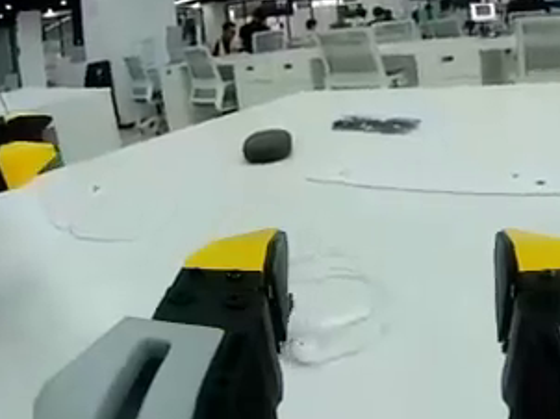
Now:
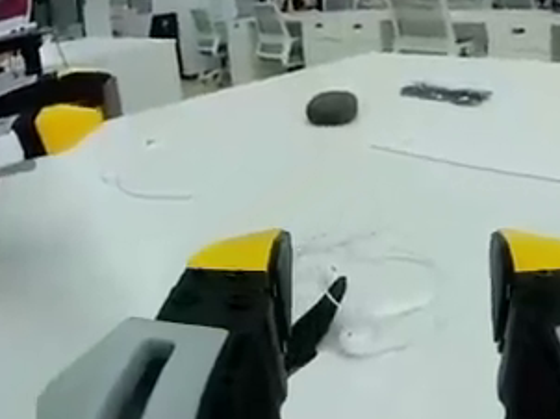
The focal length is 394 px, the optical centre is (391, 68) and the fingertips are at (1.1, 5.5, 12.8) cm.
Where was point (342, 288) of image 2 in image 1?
[290, 303]
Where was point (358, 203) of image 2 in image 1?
[298, 230]
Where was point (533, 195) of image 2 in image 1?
[464, 209]
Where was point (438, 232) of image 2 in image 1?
[377, 251]
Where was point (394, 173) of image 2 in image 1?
[330, 201]
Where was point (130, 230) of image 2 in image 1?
[84, 273]
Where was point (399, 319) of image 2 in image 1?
[347, 329]
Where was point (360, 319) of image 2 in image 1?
[309, 330]
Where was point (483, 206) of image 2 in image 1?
[416, 224]
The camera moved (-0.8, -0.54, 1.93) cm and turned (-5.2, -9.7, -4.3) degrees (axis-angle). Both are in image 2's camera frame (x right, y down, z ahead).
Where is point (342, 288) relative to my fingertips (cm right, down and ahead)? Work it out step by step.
Match in image 1: (290, 303)
Lens distortion: too large to triangulate
Estimated depth: about 19.2 cm
Right of the camera: about -2.7 cm
Down from the camera: about 12.2 cm
Offset = (right, down, depth) - fingertips = (-2.7, 12.2, 19.2) - (1.1, 5.5, 12.8) = (-3.8, 6.7, 6.4) cm
Between the fingers? no
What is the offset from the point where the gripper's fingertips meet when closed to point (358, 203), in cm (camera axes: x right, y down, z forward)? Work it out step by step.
Match in image 1: (298, 230)
Lens distortion: too large to triangulate
Estimated depth: about 31.8 cm
Right of the camera: about -2.7 cm
Down from the camera: about 11.4 cm
Offset = (right, down, depth) - fingertips = (-2.7, 11.4, 31.8) - (1.1, 5.5, 12.8) = (-3.8, 5.9, 19.0) cm
Between the fingers? no
